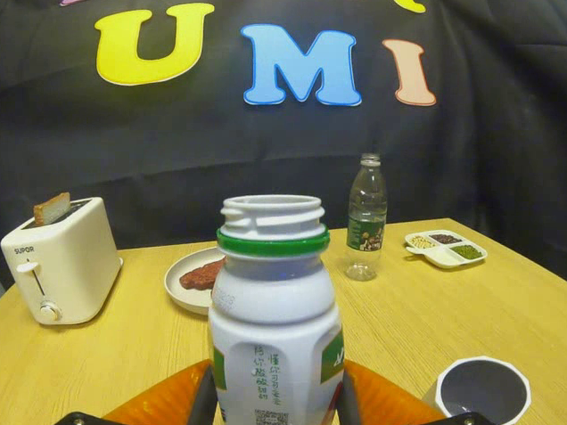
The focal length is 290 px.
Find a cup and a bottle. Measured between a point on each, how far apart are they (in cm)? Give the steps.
Cup: at (484, 390), depth ≈ 15.4 cm
Bottle: at (276, 336), depth ≈ 8.9 cm
Difference in the image plane ≈ 17.9 cm
Depth difference = 15.4 - 8.9 = 6.5 cm
Distance = sqrt(difference in the image plane^2 + depth difference^2) = sqrt(17.9^2 + 6.5^2) = 19.0 cm
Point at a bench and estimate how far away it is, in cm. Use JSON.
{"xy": [57, 362], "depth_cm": 27.9}
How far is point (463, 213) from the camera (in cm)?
94.0
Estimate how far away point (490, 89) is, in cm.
67.9
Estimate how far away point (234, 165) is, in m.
0.685
